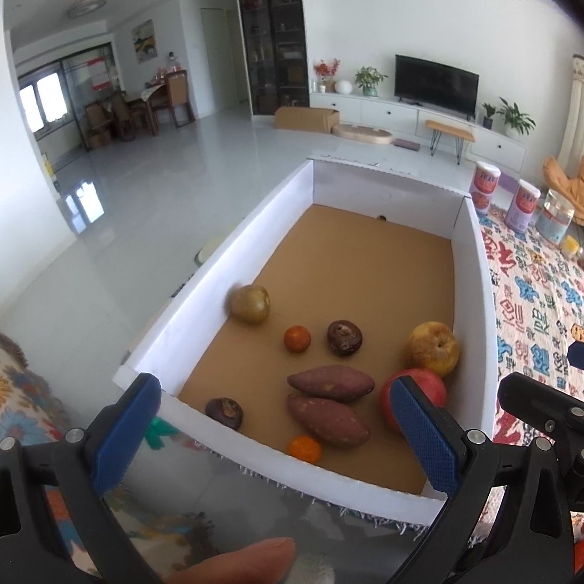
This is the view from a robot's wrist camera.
Before I do anything, I need to know how wide the dark brown round fruit at column 343, row 333 is.
About 1.6 in
In terms of depth, which comes first from the camera: the apple at column 433, row 347 or the dark brown round fruit at column 343, row 333?
The apple
